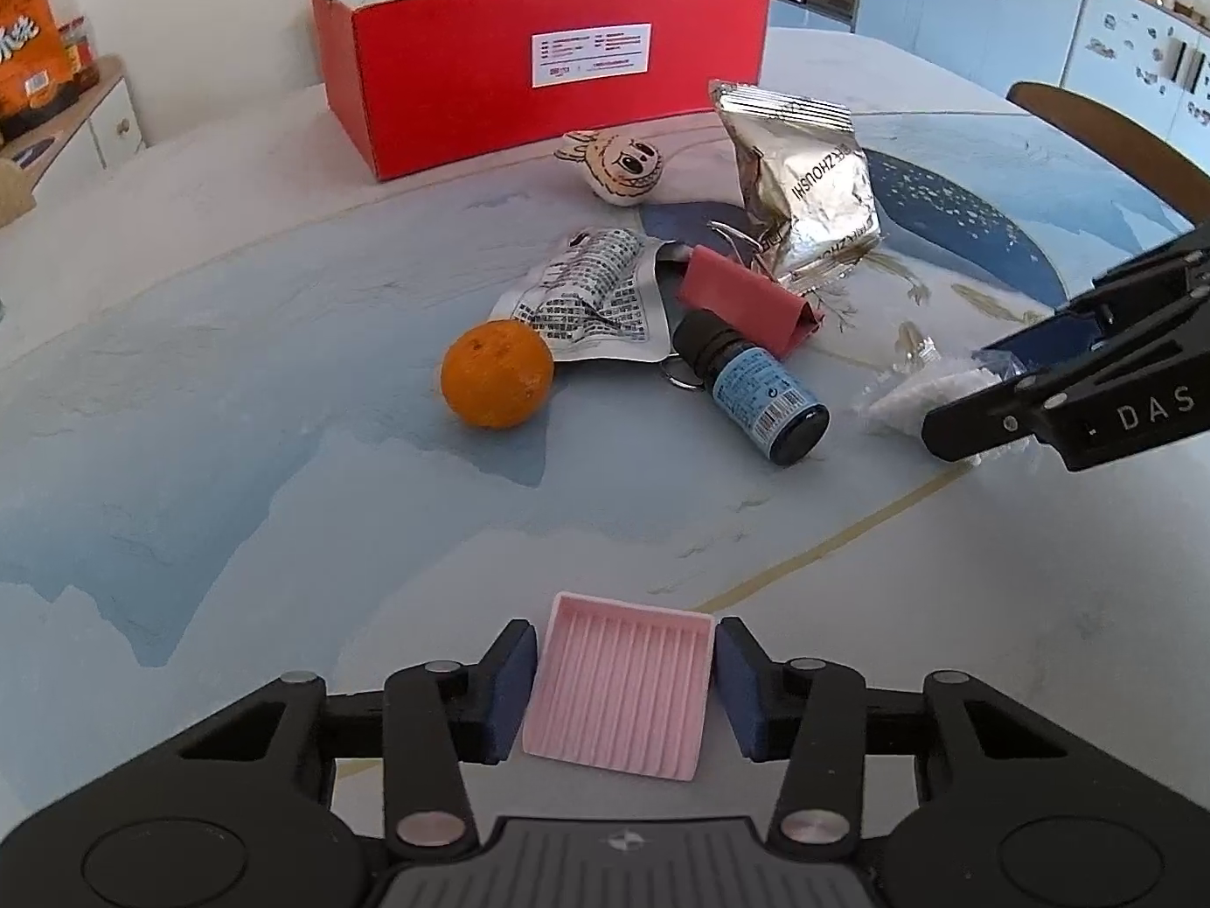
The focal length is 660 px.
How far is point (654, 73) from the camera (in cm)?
36.4
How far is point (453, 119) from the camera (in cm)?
32.7
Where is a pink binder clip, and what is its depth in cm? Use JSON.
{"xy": [741, 296], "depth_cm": 23.4}
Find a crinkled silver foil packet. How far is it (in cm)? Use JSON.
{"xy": [803, 190], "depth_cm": 25.4}
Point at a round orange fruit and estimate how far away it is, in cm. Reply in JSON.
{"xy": [498, 373], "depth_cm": 19.5}
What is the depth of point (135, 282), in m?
0.286
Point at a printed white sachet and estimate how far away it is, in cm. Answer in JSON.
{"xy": [593, 303], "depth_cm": 23.7}
